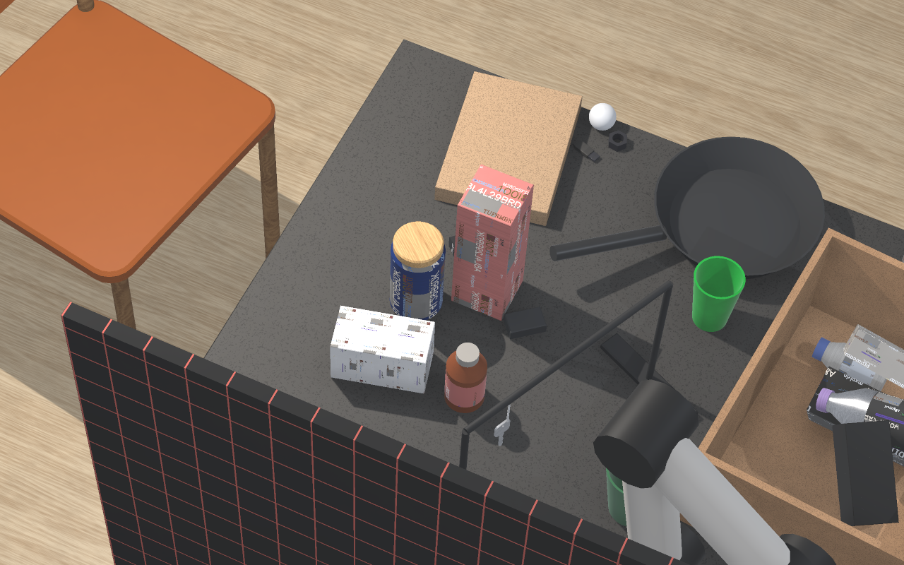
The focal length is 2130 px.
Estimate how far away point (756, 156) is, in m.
3.063
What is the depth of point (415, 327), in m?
2.818
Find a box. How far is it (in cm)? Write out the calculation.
Pixel: (382, 349)
Opposite edges: (332, 340), (432, 358)
Apparent size = sqrt((432 - 332)^2 + (358 - 340)^2) = 102 px
Real size ≈ 13.4 cm
Depth = focal length * real size / apparent size = 2130 * 13.4 / 102 = 279.8 cm
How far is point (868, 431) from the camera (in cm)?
260.8
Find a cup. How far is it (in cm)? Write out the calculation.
Pixel: (715, 292)
Opposite edges: (717, 330), (720, 256)
Apparent size = sqrt((720 - 717)^2 + (330 - 256)^2) = 74 px
Real size ≈ 10.4 cm
Depth = focal length * real size / apparent size = 2130 * 10.4 / 74 = 299.4 cm
